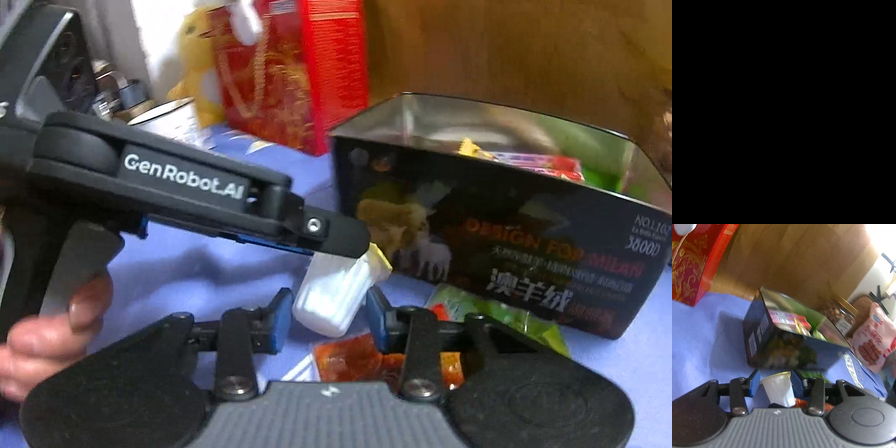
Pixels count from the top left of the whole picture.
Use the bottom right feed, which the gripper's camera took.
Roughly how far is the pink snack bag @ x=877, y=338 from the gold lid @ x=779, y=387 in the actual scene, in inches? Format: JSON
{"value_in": 18.1}

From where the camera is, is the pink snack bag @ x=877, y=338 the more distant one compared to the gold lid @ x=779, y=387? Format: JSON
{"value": true}

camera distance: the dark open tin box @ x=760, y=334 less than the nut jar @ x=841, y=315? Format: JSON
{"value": true}

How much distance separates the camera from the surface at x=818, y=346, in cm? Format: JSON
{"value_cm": 19.8}

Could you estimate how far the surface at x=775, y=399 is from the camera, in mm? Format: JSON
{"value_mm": 140}

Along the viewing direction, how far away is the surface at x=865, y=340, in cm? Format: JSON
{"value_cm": 44.1}

